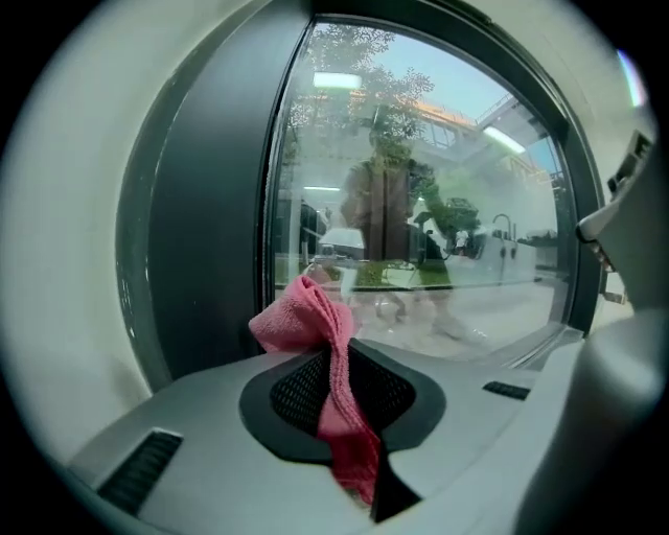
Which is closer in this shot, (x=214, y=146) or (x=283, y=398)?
(x=283, y=398)

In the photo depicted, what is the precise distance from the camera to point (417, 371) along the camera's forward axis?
0.060 m

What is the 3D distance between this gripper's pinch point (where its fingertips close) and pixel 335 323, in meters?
0.019

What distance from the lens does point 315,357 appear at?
8.3cm

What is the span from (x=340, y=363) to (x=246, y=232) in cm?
12.6

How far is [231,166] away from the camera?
10.0 centimetres

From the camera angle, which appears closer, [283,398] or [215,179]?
[283,398]

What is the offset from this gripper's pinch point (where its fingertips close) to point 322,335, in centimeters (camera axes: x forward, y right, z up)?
(-1.1, -1.7, 0.6)

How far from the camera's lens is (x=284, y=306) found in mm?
99

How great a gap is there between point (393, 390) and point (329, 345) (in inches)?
1.91

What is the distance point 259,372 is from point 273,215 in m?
0.140

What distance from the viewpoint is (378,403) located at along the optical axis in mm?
68

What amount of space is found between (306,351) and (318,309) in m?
0.028

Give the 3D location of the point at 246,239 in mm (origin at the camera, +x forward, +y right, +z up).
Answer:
(125, -78, 21)

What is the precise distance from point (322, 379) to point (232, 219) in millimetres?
133

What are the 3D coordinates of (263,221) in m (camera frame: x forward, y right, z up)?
(0.143, -0.070, 0.043)

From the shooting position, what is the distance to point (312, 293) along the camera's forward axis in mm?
100

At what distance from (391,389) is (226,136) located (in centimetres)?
19.8

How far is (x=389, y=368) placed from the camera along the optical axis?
0.066 m

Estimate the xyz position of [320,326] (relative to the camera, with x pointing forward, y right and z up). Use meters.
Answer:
(0.098, -0.010, -0.040)

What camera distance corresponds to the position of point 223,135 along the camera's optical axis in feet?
0.279

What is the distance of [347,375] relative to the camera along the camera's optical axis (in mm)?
91
